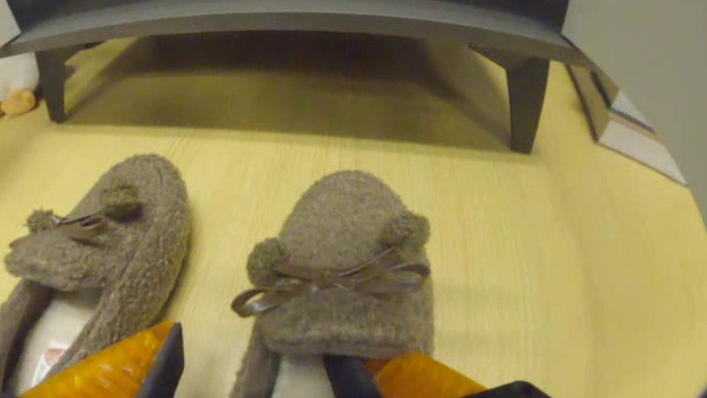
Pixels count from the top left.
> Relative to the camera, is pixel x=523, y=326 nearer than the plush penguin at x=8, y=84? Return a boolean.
true
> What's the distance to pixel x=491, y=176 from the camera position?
approximately 29.4 cm
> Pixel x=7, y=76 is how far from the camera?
approximately 25.2 cm
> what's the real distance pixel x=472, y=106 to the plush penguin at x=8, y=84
approximately 53.9 cm
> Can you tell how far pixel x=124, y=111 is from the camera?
approximately 29.6 cm
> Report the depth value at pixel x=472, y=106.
approximately 35.4 cm
